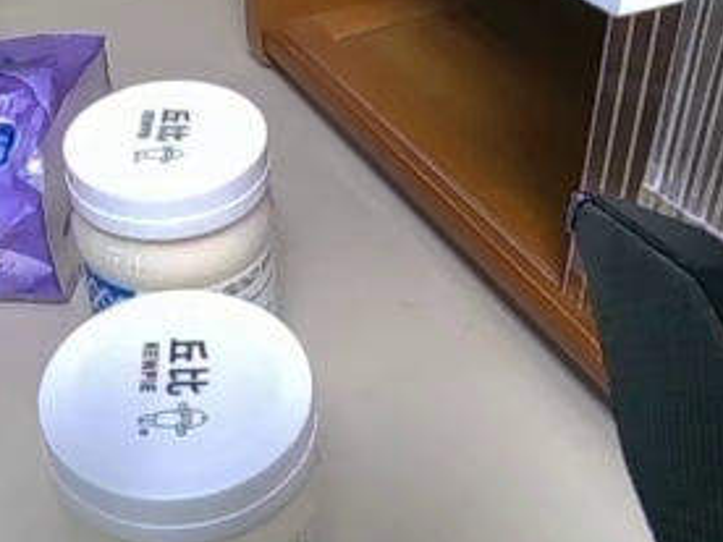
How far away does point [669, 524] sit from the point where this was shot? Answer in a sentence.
Looking through the camera, point [669, 524] is about 9.5 cm away.
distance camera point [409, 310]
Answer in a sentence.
The depth of point [409, 310] is 34.5 cm.
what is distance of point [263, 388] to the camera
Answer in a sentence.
The distance from the camera to point [263, 388] is 20.0 cm.
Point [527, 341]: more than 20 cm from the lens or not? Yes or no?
Yes
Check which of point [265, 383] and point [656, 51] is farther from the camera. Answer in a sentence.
Looking at point [265, 383] and point [656, 51], the one further back is point [656, 51].
